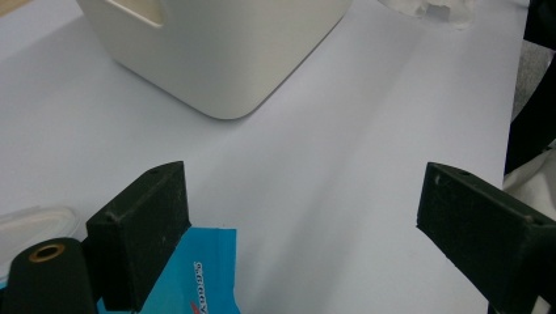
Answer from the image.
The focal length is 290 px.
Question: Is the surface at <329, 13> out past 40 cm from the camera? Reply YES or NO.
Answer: NO.

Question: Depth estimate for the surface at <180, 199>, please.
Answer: ~9 cm.

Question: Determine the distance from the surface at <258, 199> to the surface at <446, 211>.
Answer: ~15 cm.

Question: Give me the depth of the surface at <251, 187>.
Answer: ~22 cm.

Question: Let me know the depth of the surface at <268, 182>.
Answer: ~22 cm.

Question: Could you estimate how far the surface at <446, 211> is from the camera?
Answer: ~9 cm.

